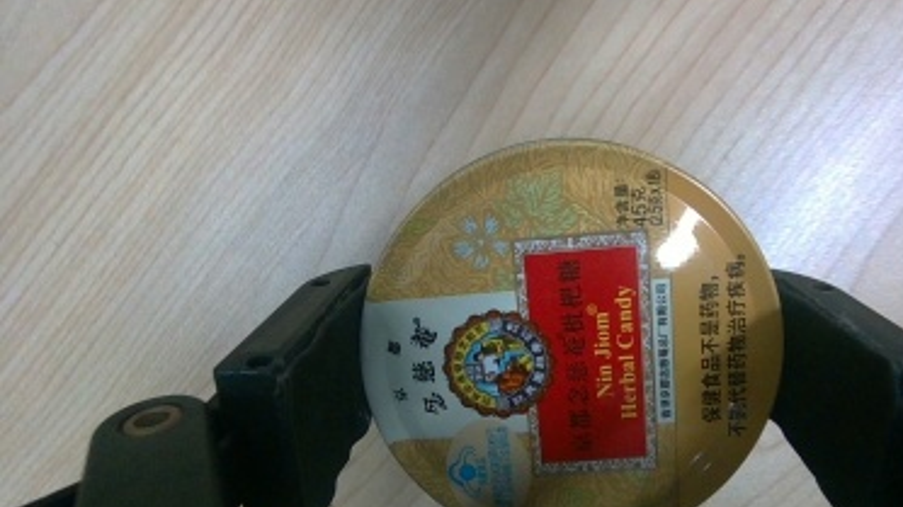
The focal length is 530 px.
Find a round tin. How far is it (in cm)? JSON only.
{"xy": [574, 331], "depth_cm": 8.0}
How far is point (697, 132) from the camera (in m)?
0.135
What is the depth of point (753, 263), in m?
0.080
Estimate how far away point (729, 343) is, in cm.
8.1
